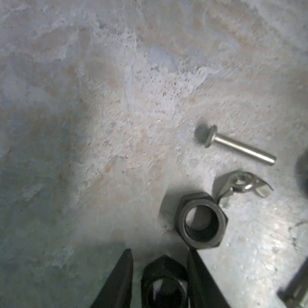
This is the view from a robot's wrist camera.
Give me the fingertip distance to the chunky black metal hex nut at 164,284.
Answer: roughly 14 mm
